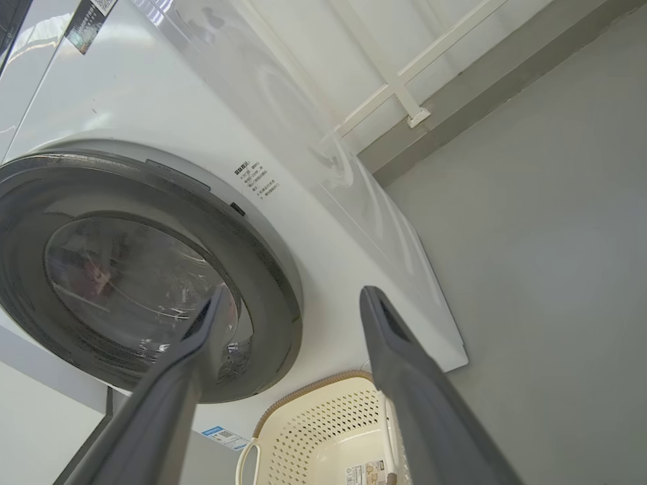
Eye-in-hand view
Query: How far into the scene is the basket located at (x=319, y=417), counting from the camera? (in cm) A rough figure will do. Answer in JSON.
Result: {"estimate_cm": 60}
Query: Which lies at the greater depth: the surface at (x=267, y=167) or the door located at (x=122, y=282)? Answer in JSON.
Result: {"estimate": "door located at (x=122, y=282)"}
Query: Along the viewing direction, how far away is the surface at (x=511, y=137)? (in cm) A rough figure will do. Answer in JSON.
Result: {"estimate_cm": 87}
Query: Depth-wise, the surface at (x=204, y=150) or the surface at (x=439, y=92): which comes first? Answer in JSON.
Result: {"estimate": "surface at (x=204, y=150)"}
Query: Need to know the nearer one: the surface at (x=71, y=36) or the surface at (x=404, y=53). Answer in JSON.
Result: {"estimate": "surface at (x=71, y=36)"}
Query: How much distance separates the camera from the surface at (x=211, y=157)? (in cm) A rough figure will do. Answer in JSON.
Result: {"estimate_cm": 34}
